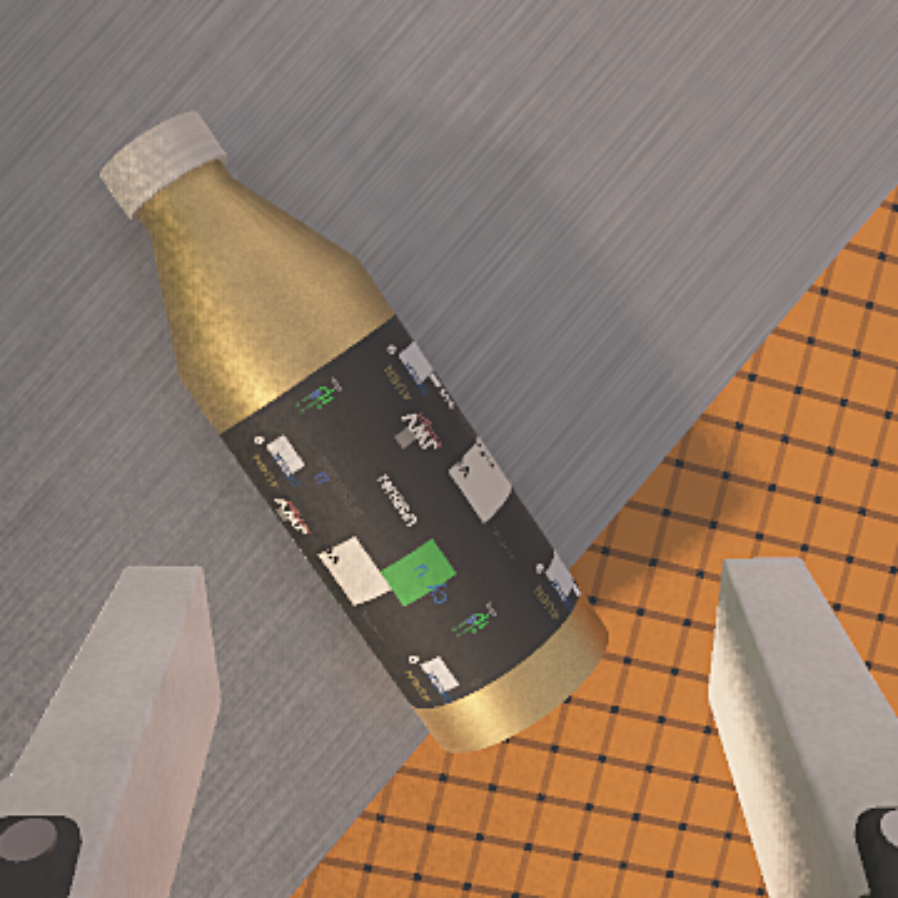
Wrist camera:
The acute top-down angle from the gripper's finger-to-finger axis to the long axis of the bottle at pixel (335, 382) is 57°.
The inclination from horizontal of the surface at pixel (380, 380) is 28°.
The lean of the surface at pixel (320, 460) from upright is 69°.
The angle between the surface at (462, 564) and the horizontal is 8°.
